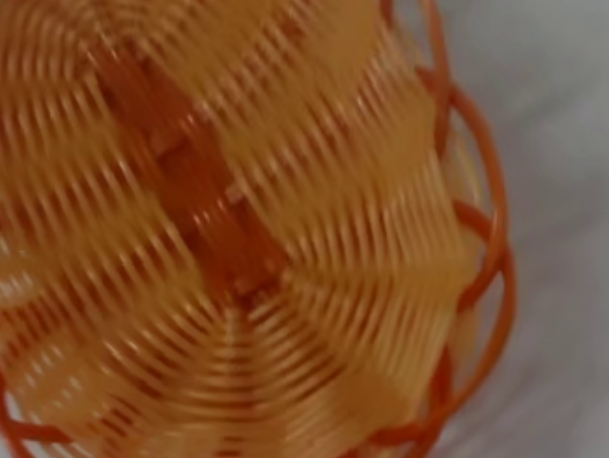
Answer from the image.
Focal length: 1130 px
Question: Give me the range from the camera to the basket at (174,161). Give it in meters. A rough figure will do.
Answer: Approx. 0.26 m

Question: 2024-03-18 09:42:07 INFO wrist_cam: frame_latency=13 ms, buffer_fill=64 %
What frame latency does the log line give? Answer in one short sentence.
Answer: The frame latency is 13 ms.

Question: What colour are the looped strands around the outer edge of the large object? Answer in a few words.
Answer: Reddish orange

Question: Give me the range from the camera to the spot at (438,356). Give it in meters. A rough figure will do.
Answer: Approx. 0.22 m

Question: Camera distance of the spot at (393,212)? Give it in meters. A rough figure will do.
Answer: Approx. 0.24 m

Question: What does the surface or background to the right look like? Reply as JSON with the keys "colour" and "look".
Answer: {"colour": "light grey", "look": "plain and blurry"}

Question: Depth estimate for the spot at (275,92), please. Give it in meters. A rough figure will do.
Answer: Approx. 0.25 m

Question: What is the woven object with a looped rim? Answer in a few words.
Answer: A wicker-style basket

